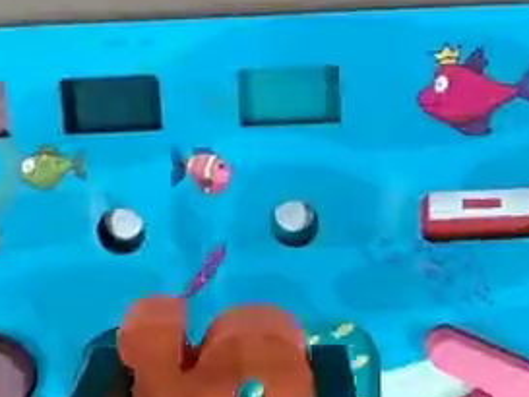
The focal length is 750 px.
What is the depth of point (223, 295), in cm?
19.8
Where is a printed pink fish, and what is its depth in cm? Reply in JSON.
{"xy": [206, 165], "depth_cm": 19.3}
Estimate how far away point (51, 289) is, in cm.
19.8
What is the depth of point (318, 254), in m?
0.196
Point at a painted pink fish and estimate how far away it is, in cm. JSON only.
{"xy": [464, 97], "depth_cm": 19.1}
